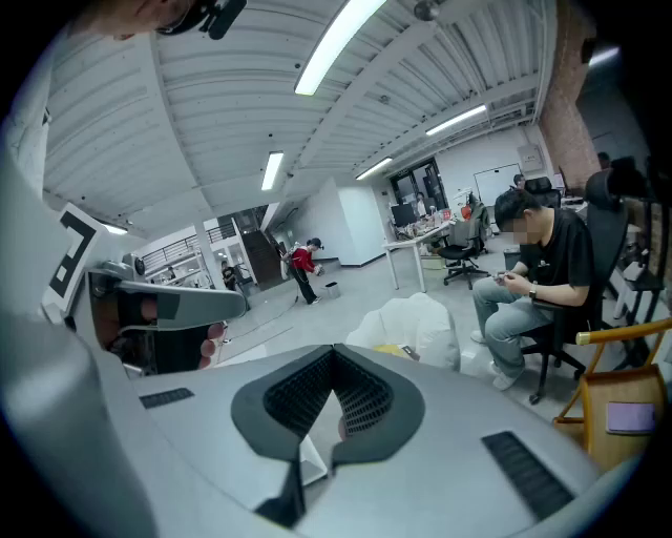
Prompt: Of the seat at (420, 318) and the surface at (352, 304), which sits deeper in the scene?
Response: surface at (352, 304)

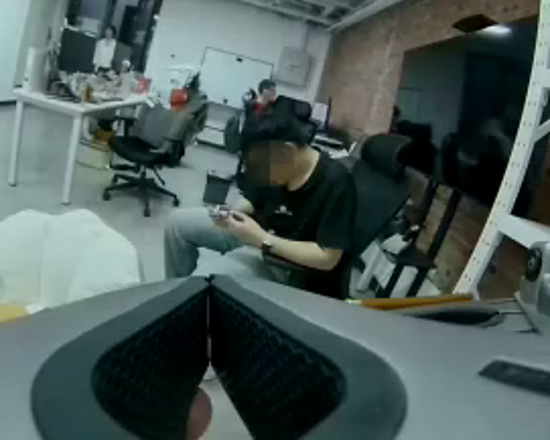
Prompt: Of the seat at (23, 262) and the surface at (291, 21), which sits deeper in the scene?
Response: surface at (291, 21)

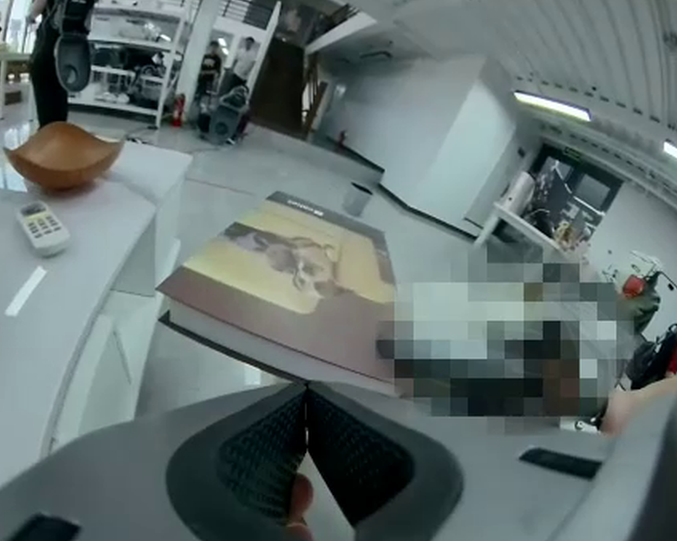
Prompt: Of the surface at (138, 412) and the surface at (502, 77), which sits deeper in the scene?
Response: surface at (502, 77)

